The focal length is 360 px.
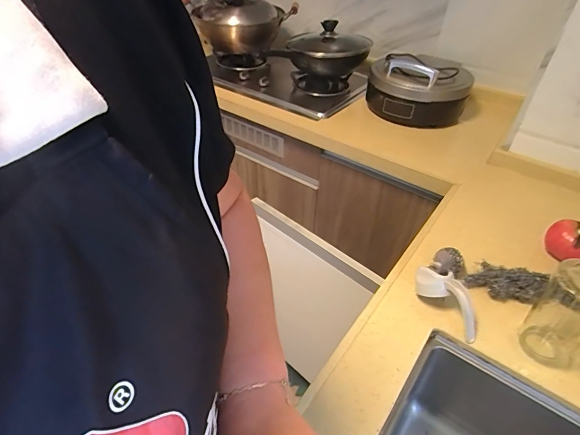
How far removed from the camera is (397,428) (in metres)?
0.687

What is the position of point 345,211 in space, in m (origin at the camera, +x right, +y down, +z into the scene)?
(0.190, -0.020, 1.232)

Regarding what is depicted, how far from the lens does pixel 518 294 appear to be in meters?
0.637

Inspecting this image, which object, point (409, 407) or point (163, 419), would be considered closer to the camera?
point (163, 419)

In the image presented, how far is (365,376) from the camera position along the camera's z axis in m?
0.530

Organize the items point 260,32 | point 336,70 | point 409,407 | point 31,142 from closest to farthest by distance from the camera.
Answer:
point 31,142, point 409,407, point 336,70, point 260,32

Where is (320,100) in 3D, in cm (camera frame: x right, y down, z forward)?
(11.4, -43.9, 134.5)

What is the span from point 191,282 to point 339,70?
3.878 ft

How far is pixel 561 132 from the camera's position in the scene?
85.4cm

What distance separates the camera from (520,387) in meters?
0.548

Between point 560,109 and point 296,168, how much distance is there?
0.744 metres

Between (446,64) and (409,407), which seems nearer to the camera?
(409,407)

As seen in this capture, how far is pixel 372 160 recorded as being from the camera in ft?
3.337

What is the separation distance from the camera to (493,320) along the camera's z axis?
24.73 inches

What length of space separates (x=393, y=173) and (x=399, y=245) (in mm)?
270

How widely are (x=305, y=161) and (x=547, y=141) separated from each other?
0.673 m

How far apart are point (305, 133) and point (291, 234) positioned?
16.87 inches

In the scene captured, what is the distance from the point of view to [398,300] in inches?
25.05

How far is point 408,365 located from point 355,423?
0.124 m

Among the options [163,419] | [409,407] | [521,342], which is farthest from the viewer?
[409,407]

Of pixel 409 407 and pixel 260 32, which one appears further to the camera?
pixel 260 32

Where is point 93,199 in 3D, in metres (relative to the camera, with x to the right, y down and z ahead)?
(-0.077, -0.007, 0.142)

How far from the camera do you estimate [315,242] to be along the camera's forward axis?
0.820 metres
